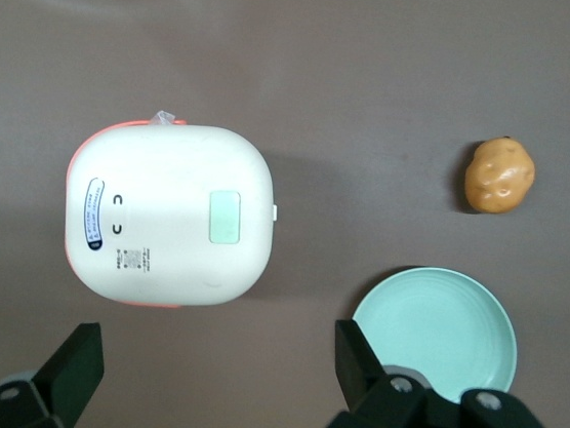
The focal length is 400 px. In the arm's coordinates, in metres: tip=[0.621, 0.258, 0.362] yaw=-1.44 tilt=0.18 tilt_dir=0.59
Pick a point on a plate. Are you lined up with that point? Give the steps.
Plate: pixel (438, 329)
Going straight down, the gripper lands at: (255, 251)
Error right in the image ≈ 0.214 m
Error up in the image ≈ -0.123 m
Image right, in the arm's axes = (cos(yaw), sin(yaw)) = (cos(-1.44), sin(-1.44)) = (0.130, -0.991)
Image up, in the arm's axes = (-sin(yaw), cos(yaw)) = (0.991, 0.130)
Move = error right × image right + error up × image up = 0.214 × (0.130, -0.991) + (-0.123) × (0.991, 0.130) = (-0.094, -0.228) m
New position = tip + move = (0.621, 0.258) + (-0.094, -0.228) = (0.527, 0.030) m
Distance to move = √((-0.094)² + (-0.228)²) = 0.247 m
Lined up (within 0.02 m)? 0.247 ≥ 0.02, so no
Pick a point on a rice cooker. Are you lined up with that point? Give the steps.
Rice cooker: pixel (171, 214)
Going straight down, the gripper lands at: (255, 251)
Error right in the image ≈ -0.071 m
Error up in the image ≈ 0.035 m
Image right, in the arm's axes = (cos(yaw), sin(yaw)) = (cos(-1.44), sin(-1.44)) = (0.130, -0.991)
Image up, in the arm's axes = (-sin(yaw), cos(yaw)) = (0.991, 0.130)
Move = error right × image right + error up × image up = -0.071 × (0.130, -0.991) + 0.035 × (0.991, 0.130) = (0.025, 0.075) m
New position = tip + move = (0.621, 0.258) + (0.025, 0.075) = (0.646, 0.333) m
Distance to move = √(0.025² + 0.075²) = 0.079 m
Lined up (within 0.02 m)? 0.079 ≥ 0.02, so no
